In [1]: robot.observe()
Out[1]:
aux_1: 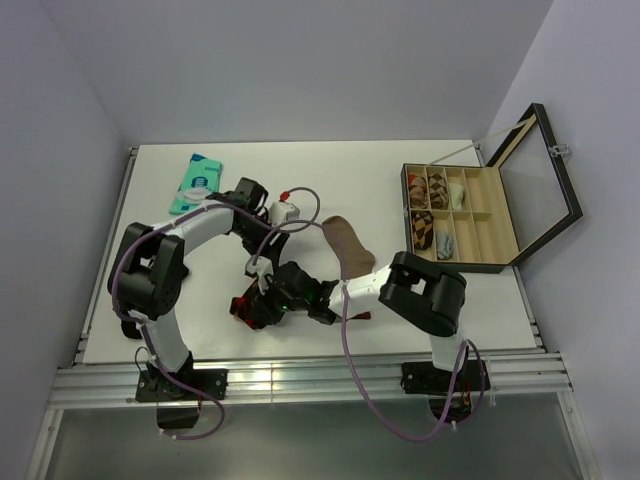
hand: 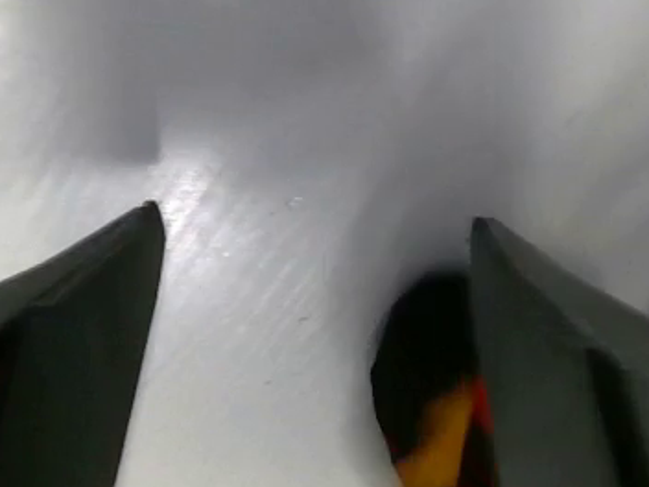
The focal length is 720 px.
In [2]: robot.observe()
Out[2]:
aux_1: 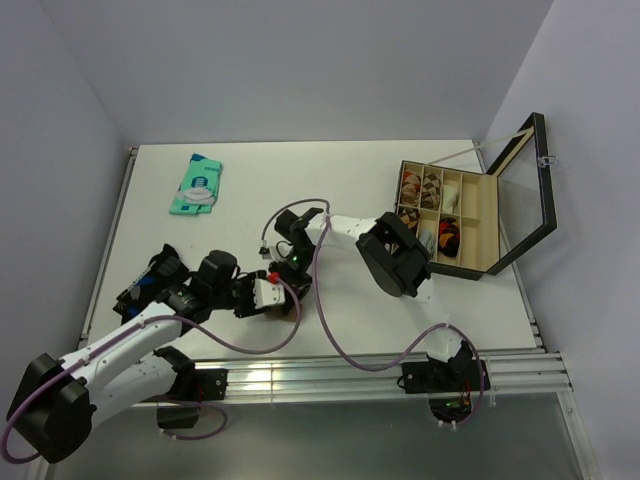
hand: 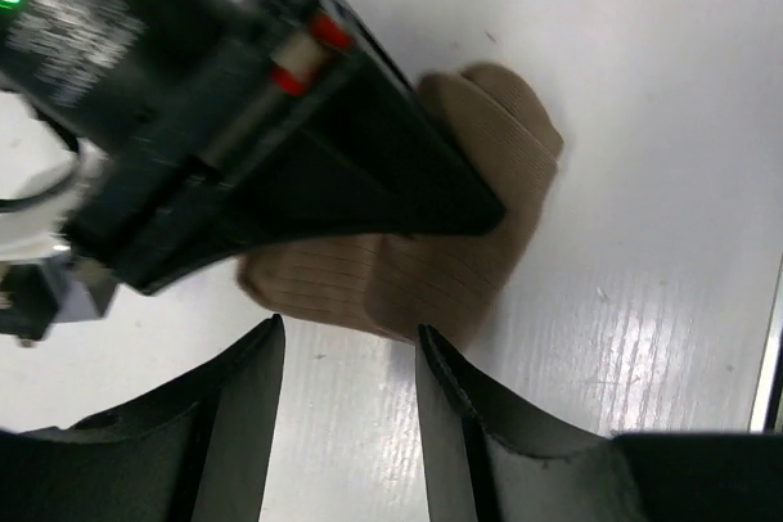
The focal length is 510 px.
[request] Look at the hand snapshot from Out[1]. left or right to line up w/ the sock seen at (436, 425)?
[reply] Right
